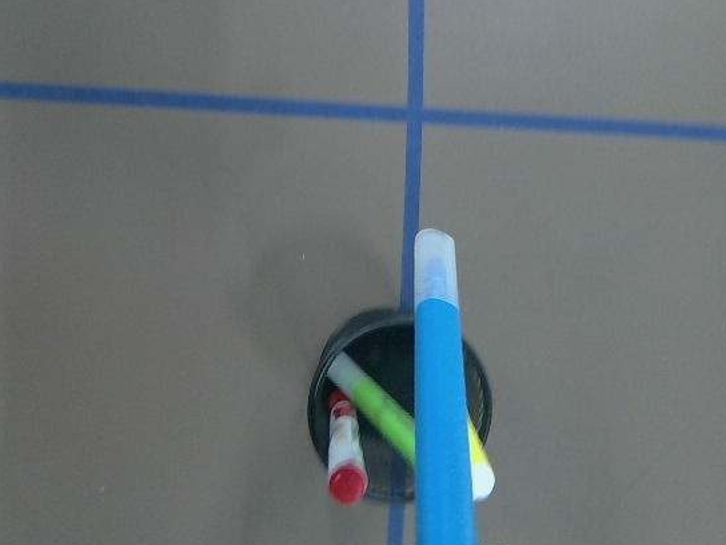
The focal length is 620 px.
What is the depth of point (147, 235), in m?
0.38
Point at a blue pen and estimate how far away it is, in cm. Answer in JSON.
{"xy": [446, 525], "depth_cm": 14.3}
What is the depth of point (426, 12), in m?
0.40
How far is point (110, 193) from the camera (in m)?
0.37
